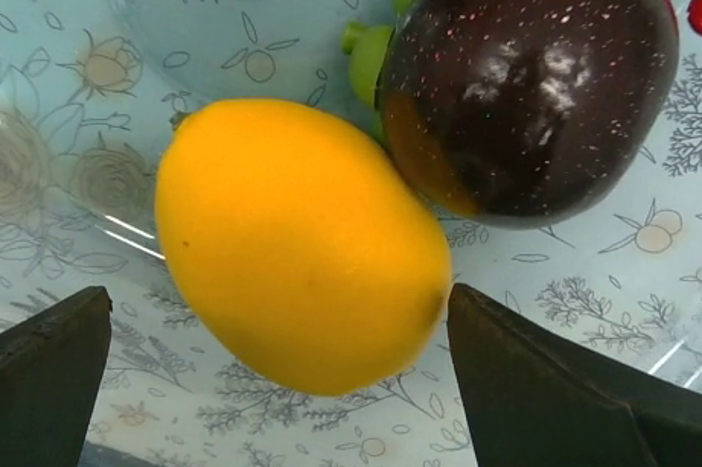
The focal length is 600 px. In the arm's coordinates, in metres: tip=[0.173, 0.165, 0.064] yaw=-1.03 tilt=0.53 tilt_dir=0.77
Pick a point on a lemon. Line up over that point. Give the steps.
Lemon: at (305, 254)
Going straight down, the gripper lands at: (278, 300)
Gap right in the picture ≈ 0.008 m
Gap up in the picture ≈ 0.017 m
Picture right, in the arm's axes = (cos(yaw), sin(yaw)) = (cos(-1.03), sin(-1.03)) = (0.515, -0.857)
Picture up, in the arm's axes = (-sin(yaw), cos(yaw)) = (0.857, 0.515)
Move = gap right * picture right + gap up * picture up = 0.008 * (0.515, -0.857) + 0.017 * (0.857, 0.515) = (0.019, 0.002) m
Goal = tip + move = (0.173, 0.165) + (0.019, 0.002) = (0.192, 0.167) m
Distance to move = sqrt(0.019^2 + 0.002^2) = 0.019 m
Lined up before moving (within 0.02 m)? 0.019 < 0.02, so yes
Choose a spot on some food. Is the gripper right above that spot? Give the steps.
Food: at (521, 84)
Going straight down, the gripper lands at: (278, 300)
Gap right in the picture ≈ 0.047 m
Gap up in the picture ≈ 0.056 m
Picture right, in the arm's axes = (cos(yaw), sin(yaw)) = (cos(-1.03), sin(-1.03)) = (0.515, -0.857)
Picture up, in the arm's axes = (-sin(yaw), cos(yaw)) = (0.857, 0.515)
Move = gap right * picture right + gap up * picture up = 0.047 * (0.515, -0.857) + 0.056 * (0.857, 0.515) = (0.072, -0.011) m
Goal = tip + move = (0.173, 0.165) + (0.072, -0.011) = (0.245, 0.154) m
Distance to move = sqrt(0.072^2 + (-0.011)^2) = 0.073 m
Lined up (within 0.02 m)? 0.073 >= 0.02, so no
